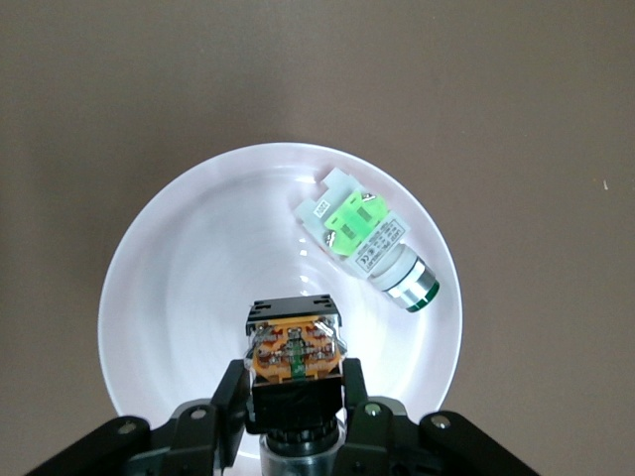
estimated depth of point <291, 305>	15.3 centimeters.
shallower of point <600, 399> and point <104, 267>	Point <104, 267>.
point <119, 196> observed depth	19.8 centimeters.
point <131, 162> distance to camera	19.9 centimeters.
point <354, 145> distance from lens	21.8 centimeters.
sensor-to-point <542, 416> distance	23.7 centimeters.
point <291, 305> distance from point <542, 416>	19.1 centimeters.
